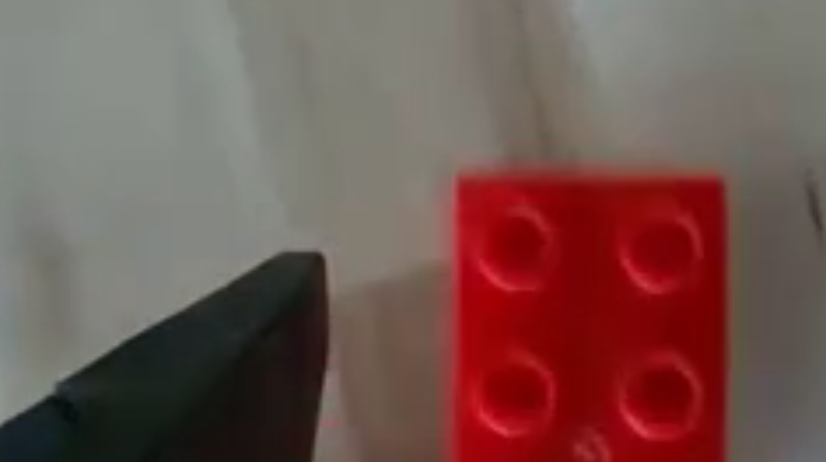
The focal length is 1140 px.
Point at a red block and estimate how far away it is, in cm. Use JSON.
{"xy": [589, 250], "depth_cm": 12.4}
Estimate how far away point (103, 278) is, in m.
0.150
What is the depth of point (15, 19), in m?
0.152
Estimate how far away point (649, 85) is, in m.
0.146
